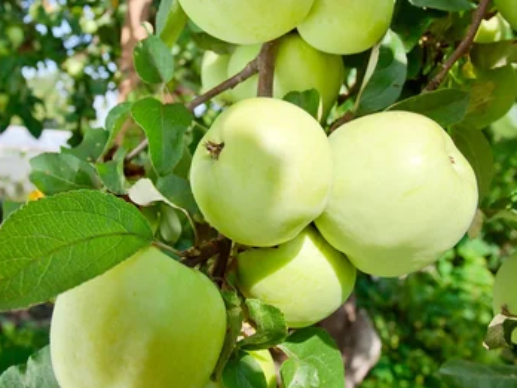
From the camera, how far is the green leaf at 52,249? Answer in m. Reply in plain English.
The green leaf at 52,249 appears at a camera distance of 0.328 meters.
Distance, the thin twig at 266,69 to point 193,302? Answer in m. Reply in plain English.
The actual distance between the thin twig at 266,69 and point 193,302 is close to 0.138 meters.
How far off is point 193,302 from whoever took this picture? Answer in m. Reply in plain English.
The range from the camera to point 193,302 is 0.347 meters.
